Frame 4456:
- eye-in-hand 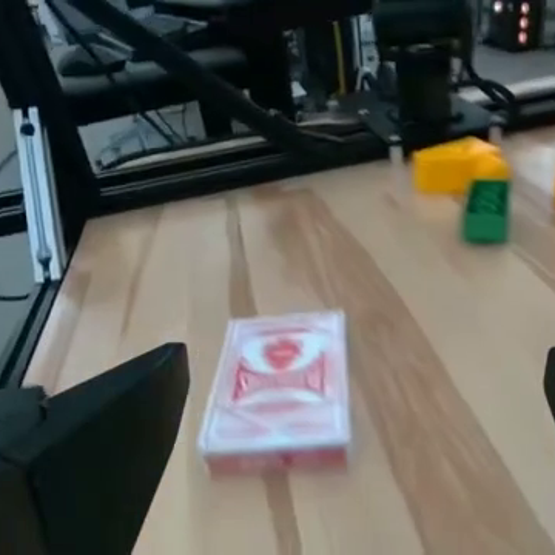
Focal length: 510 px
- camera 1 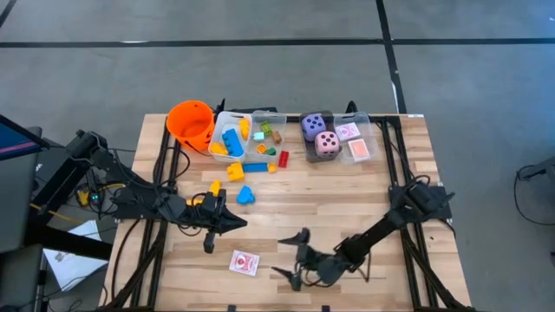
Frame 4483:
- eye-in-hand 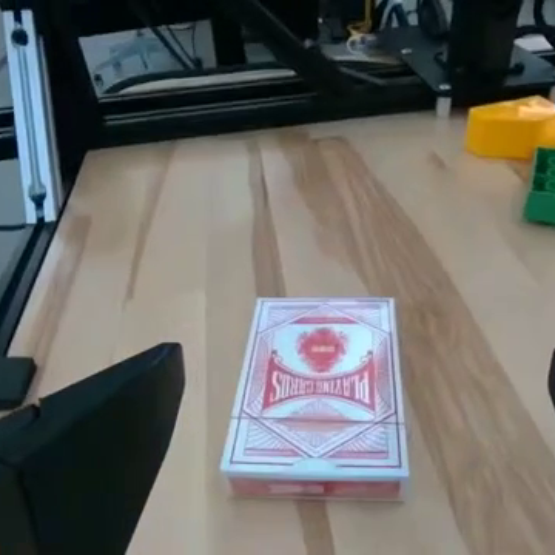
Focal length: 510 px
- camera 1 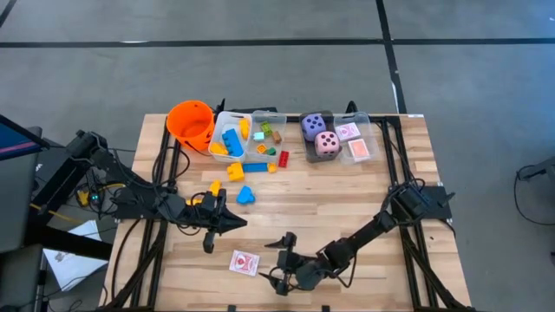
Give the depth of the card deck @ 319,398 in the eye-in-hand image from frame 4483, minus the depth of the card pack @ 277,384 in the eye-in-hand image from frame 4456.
-0.044 metres

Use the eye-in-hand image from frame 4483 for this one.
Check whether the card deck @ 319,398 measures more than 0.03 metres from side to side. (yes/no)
Yes

